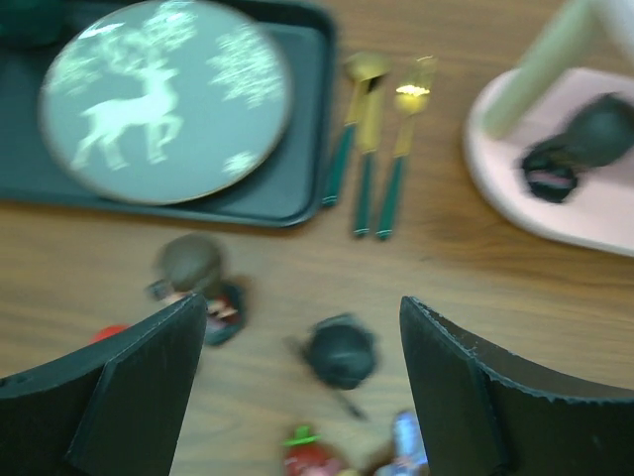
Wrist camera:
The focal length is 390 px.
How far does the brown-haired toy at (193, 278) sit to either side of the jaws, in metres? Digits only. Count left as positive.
0.069
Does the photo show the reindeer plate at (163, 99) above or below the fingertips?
Above.
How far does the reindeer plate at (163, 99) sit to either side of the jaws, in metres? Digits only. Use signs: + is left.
0.139
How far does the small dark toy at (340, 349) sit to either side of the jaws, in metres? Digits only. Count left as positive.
-0.018
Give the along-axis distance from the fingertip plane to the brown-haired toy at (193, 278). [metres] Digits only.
0.057
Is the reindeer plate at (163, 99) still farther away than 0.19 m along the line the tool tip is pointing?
Yes.
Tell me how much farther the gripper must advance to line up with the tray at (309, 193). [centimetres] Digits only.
18.1
